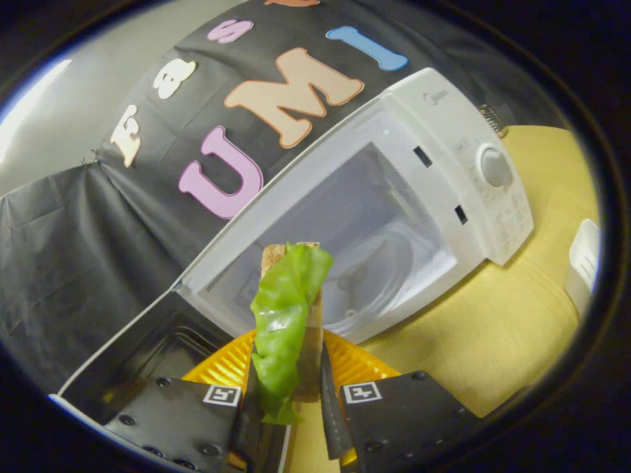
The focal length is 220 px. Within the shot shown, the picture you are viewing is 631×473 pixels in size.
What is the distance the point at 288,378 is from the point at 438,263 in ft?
0.723

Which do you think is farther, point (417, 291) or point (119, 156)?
point (119, 156)

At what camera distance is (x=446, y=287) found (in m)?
0.210

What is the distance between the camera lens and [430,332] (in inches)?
7.80

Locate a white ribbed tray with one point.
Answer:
(582, 263)

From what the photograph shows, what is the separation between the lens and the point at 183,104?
51.1 cm

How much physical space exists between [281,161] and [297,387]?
60.8 cm

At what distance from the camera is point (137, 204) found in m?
0.697

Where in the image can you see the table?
(495,328)

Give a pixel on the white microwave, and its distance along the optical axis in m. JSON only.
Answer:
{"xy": [443, 151], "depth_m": 0.142}

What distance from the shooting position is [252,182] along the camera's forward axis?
0.613m

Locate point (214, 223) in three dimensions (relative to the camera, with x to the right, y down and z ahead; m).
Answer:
(-0.355, -0.056, 0.686)

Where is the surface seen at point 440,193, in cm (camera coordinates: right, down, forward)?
(12.0, -4.6, 17.0)

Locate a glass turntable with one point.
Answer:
(384, 276)

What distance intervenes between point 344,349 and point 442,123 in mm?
199

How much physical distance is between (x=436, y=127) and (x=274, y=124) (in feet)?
1.755

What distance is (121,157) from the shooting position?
613 millimetres

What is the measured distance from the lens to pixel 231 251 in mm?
193

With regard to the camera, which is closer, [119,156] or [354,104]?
[354,104]

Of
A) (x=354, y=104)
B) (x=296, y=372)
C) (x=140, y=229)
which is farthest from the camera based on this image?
(x=140, y=229)

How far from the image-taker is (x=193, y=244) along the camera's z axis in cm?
73.3
